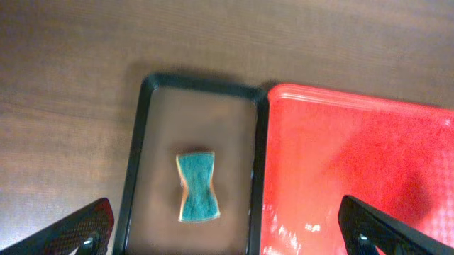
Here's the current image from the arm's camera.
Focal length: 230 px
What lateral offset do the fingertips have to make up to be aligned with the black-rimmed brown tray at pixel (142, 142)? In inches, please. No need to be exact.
left: 5 inches
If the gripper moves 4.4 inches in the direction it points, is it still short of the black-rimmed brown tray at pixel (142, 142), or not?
yes
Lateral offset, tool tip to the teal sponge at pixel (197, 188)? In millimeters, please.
left: 42 millimeters
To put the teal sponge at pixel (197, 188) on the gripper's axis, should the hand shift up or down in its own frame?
down
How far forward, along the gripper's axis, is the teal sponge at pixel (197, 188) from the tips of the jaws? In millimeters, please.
181 millimeters
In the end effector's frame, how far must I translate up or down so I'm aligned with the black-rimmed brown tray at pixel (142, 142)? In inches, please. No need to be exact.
down: 4 inches
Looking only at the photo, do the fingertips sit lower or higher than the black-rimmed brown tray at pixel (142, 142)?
lower
